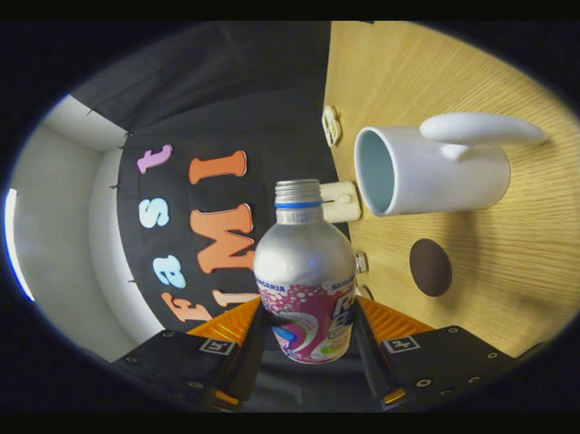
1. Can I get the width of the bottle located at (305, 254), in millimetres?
~56 mm.
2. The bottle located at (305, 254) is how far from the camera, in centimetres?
~10.2 cm.
